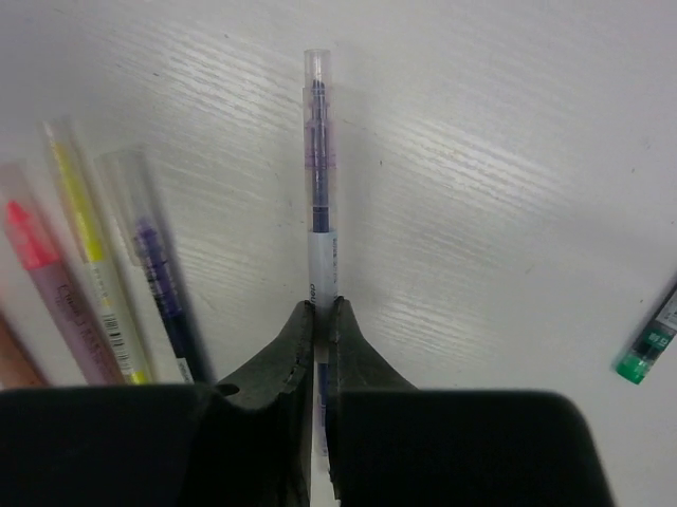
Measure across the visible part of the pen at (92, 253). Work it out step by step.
Physical span ≈ 1.1 cm
Edge pixels: (82, 257), (109, 248)
Span in the image = √((109 − 82)² + (257 − 248)²) = 28 px
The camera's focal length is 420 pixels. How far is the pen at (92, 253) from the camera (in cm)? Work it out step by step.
Depth = focal length × physical span ÷ span in the image = 420 × 1.1 ÷ 28 = 16.5 cm
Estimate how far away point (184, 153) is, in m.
0.15
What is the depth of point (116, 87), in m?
0.15
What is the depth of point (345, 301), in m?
0.14
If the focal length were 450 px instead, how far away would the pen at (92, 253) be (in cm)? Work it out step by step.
Depth = focal length × physical span ÷ span in the image = 450 × 1.1 ÷ 28 = 17.7 cm
